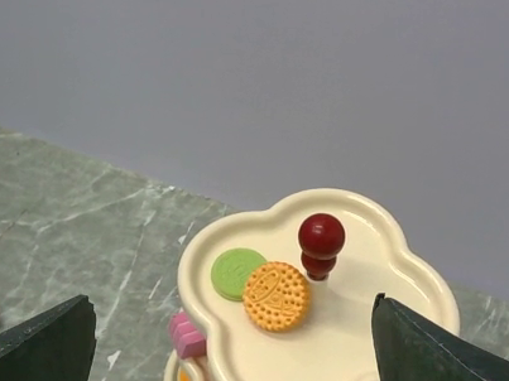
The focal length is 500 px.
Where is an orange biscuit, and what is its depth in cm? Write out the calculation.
Position in the image: (275, 299)
Edges: (276, 263), (276, 331)
Apparent size = 331 − 263 = 68 px
Real size ≈ 4.7 cm
Depth = focal length × real size / apparent size = 500 × 4.7 / 68 = 34.6 cm
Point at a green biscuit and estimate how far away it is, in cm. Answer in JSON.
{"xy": [236, 263], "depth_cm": 37.8}
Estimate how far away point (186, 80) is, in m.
0.63
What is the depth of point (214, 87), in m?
0.62
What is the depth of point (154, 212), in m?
0.72
